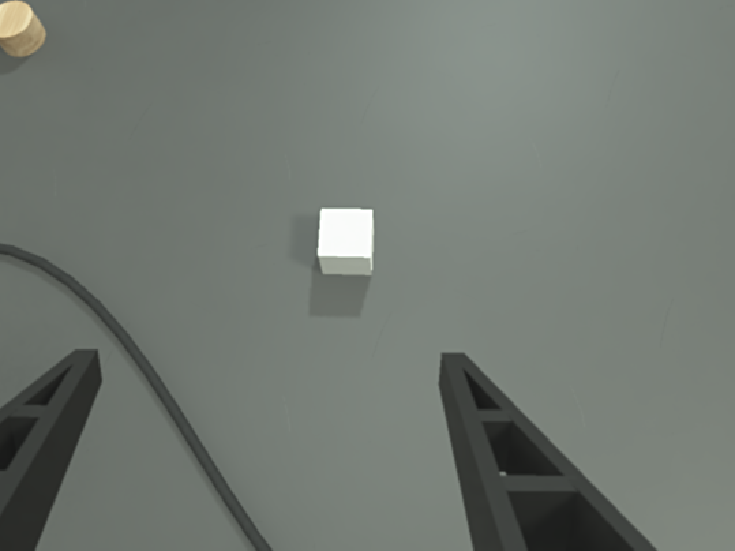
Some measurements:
Question: fingertips—the cube located at column 347, row 242 distance?
Answer: 26.3 cm

Question: Along the gripper's pointing direction, would the spot at pixel column 559, row 441 lie beyond a 40 cm advance?
Answer: no

Question: What's the remaining forward stroke to the spot at pixel column 173, row 438?
Answer: 19.2 cm

Question: State the up/down offset of the spot at pixel column 559, row 441 from the gripper's pointing line in the end effector's frame.
Answer: down by 17.4 cm

Question: How far into the scene is the spot at pixel column 488, row 102, counting from the camera?
Answer: 47.5 cm

Question: how much to move the arm left or right and up or down so it lines up with the spot at pixel column 173, row 438
Answer: left by 7.2 cm; down by 18.8 cm

